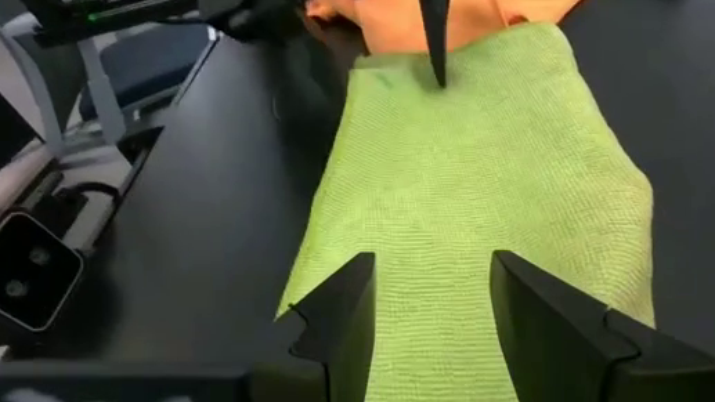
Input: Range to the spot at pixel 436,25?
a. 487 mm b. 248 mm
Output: b.
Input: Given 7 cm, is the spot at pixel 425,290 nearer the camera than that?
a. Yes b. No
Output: b.
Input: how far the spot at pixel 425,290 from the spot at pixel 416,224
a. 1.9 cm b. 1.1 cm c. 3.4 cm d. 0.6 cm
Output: c.
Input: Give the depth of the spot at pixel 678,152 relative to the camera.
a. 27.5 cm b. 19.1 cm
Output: b.
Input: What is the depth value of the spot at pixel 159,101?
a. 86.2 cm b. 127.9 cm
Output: b.
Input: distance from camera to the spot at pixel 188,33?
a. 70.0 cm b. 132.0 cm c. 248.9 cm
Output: b.
